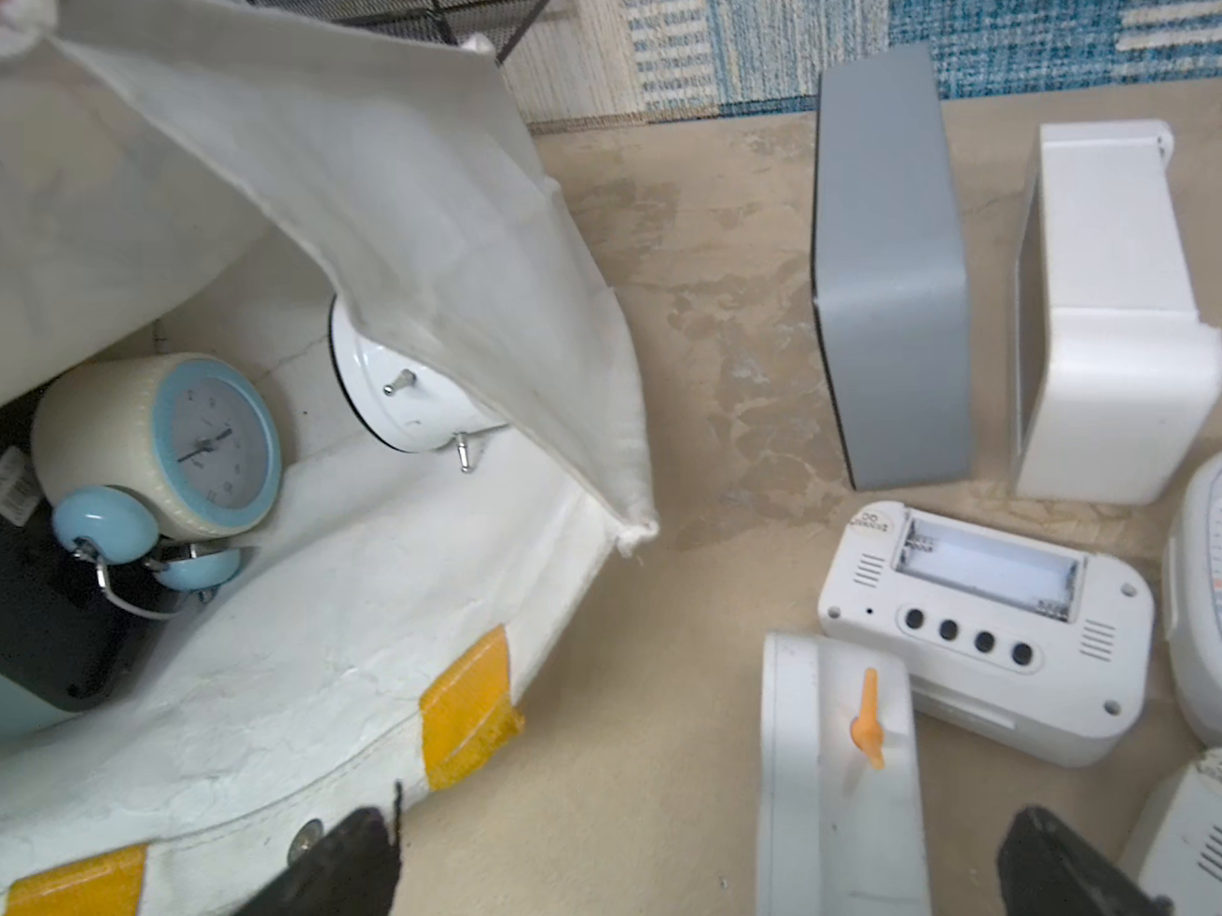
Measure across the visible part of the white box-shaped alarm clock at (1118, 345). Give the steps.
Actual size ≈ 13.7 cm
Edges: (1118, 121), (1118, 503)
Apparent size = 503 - 121 = 382 px
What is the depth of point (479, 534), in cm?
27.4
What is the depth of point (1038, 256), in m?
0.228
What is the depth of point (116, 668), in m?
0.265
